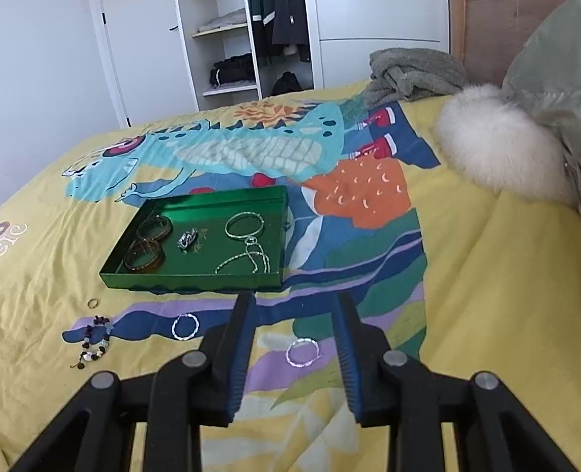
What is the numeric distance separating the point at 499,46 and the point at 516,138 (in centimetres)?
73.2

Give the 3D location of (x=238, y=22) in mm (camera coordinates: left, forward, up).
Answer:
(296, 1416, 1187)

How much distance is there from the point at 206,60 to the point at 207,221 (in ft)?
5.188

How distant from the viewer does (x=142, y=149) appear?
37.03 inches

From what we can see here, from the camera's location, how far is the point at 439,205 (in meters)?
0.375

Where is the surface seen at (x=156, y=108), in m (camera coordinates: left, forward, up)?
(1.145, 2.305, 1.068)

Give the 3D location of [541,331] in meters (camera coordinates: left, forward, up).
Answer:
(-0.207, 0.185, -0.084)

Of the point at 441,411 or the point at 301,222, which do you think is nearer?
the point at 441,411

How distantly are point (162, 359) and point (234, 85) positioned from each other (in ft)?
5.683

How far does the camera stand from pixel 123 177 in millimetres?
790

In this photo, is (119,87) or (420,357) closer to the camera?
(420,357)

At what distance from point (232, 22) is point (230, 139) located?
1089 millimetres

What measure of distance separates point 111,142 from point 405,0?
154.4 centimetres

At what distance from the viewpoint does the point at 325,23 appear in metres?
1.275

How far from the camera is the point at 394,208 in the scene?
435 mm

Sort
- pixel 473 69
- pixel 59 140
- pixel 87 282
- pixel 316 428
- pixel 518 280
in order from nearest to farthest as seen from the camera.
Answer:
pixel 518 280 → pixel 316 428 → pixel 87 282 → pixel 473 69 → pixel 59 140

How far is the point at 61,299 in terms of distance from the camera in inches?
17.50

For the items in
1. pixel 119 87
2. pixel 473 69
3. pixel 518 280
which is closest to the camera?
pixel 518 280

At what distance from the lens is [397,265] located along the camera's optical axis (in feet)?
1.170

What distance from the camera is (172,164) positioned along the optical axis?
0.795 m

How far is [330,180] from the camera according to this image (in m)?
0.589

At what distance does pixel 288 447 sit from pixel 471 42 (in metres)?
1.365

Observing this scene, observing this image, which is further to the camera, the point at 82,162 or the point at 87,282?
the point at 82,162
